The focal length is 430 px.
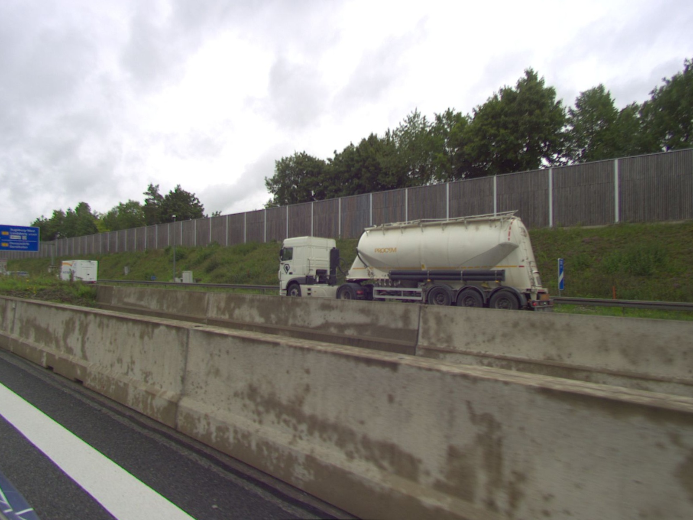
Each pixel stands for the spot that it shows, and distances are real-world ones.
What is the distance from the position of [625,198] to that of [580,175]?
3123mm

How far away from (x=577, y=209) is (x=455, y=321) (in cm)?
2807

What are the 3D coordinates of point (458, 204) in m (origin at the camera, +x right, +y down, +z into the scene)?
(9.19, -4.44, 35.99)

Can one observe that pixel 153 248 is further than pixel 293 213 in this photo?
Yes

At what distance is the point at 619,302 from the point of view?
746 inches

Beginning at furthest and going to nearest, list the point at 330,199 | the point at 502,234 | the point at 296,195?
the point at 296,195, the point at 330,199, the point at 502,234

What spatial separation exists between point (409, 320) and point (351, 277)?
16.1 metres

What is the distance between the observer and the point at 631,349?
17.1 ft

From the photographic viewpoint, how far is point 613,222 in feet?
95.1

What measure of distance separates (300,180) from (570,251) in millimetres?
38514

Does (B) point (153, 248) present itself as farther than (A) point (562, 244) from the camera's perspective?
Yes

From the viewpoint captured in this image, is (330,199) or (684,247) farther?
(330,199)

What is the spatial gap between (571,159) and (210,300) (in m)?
31.9

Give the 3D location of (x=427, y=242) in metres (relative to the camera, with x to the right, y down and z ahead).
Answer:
(3.33, -0.72, 18.04)

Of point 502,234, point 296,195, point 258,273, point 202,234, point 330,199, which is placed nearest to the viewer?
point 502,234

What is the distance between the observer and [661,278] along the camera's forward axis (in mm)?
22378

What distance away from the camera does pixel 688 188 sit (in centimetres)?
2662

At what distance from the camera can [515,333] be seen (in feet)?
19.7

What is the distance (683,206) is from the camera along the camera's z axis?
26.8 m

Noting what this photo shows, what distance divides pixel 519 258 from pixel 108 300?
14.6m

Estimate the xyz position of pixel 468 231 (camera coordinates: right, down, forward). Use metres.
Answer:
(4.75, -1.07, 17.04)

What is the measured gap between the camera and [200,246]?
200ft

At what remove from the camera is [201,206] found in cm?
7104
